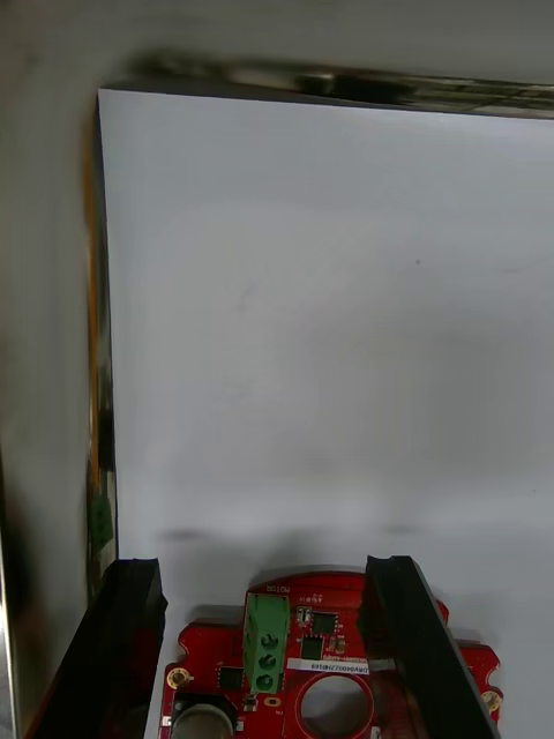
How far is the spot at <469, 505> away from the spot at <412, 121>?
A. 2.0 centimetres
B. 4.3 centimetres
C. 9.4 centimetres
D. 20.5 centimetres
C
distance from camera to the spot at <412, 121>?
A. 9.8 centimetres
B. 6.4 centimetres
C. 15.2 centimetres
A
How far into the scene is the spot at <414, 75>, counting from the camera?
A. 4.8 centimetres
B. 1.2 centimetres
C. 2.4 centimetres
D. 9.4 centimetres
D
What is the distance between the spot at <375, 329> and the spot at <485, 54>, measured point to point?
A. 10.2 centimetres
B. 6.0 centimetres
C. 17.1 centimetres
B
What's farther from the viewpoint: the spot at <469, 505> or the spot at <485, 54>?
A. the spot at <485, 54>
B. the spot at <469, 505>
B
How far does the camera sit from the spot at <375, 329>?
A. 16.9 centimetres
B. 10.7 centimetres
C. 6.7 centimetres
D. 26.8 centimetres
B
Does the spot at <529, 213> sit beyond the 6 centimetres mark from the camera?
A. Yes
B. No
A
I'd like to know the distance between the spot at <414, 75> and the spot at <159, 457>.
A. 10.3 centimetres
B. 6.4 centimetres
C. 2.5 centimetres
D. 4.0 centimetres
A
